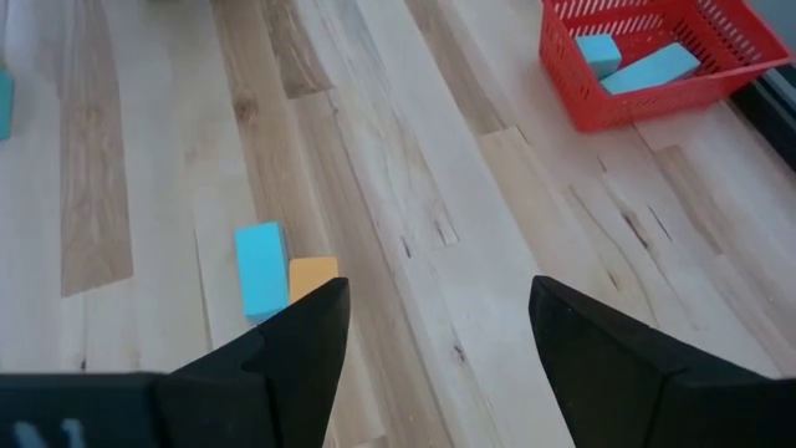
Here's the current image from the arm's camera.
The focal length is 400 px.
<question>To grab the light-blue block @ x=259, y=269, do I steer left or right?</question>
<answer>left</answer>
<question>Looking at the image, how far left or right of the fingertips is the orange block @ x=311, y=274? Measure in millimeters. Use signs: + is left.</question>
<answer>+66</answer>
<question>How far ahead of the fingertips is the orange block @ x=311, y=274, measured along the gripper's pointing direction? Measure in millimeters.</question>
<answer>118</answer>
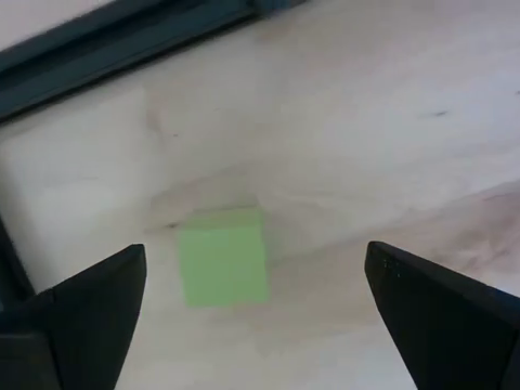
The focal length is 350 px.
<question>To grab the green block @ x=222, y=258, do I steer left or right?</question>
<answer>left</answer>
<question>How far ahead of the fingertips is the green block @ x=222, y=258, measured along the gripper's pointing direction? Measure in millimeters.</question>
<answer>9</answer>
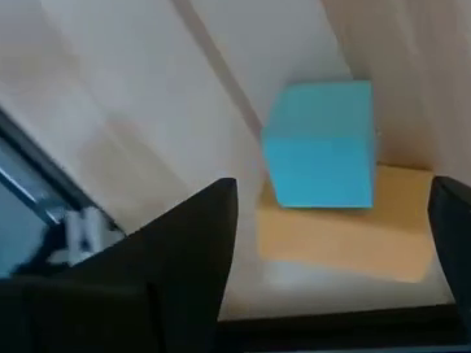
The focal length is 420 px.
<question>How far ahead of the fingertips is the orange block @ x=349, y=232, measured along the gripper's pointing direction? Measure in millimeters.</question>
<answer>19</answer>
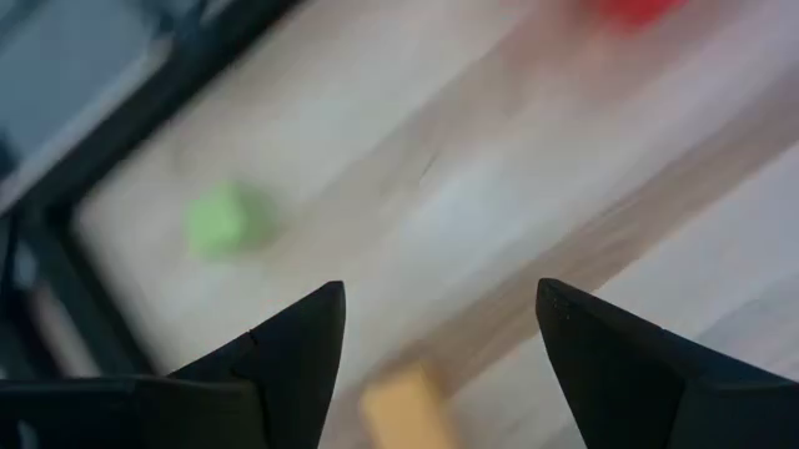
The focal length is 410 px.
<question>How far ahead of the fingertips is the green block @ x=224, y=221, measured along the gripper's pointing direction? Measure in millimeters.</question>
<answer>92</answer>
